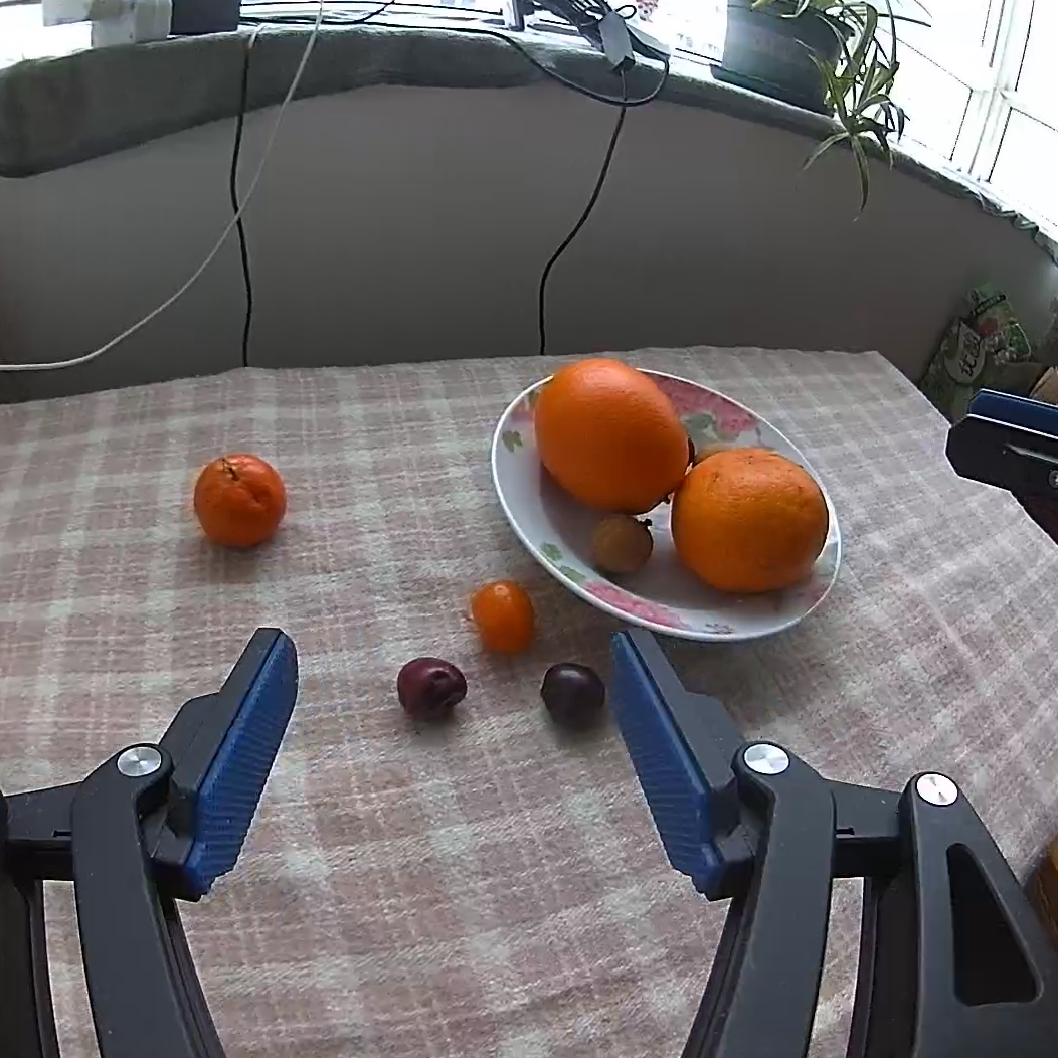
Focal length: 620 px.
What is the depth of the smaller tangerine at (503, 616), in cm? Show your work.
Real size ≈ 2.9 cm
Edges: (489, 582), (519, 651)
Apparent size = √((519 - 489)² + (651 - 582)²) = 75 px
Distance from the camera = focal length · real size / apparent size = 620 · 2.9 / 75 = 24.0 cm
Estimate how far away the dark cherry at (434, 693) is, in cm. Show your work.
Real size ≈ 2.3 cm
Edges: (407, 664), (450, 709)
Apparent size = √((450 - 407)² + (709 - 664)²) = 62 px
Distance from the camera = focal length · real size / apparent size = 620 · 2.3 / 62 = 23.0 cm
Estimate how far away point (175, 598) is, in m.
0.242
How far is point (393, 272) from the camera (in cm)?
46.1
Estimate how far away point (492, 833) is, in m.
0.185
